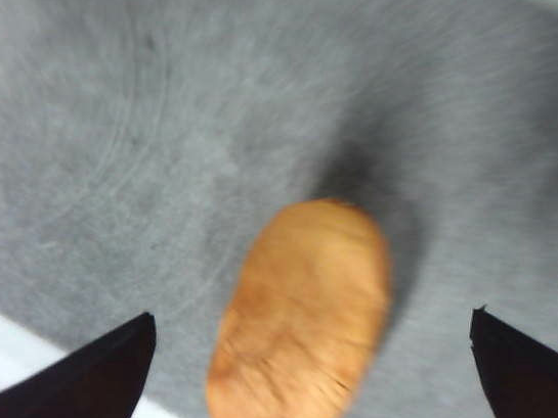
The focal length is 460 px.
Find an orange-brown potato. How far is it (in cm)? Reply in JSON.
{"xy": [306, 314], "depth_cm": 13.8}
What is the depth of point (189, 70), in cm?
18.1
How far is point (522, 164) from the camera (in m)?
0.164
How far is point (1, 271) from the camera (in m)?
0.213
